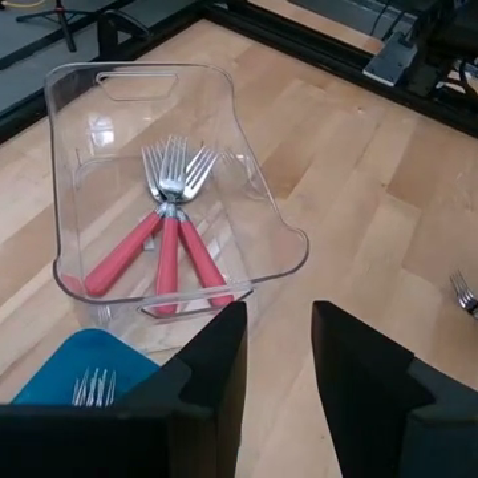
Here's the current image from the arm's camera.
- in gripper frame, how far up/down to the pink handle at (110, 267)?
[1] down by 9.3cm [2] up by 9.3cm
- 1
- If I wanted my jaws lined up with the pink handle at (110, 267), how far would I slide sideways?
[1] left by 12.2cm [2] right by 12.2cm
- 1
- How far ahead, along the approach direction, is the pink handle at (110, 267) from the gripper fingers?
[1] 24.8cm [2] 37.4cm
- 1
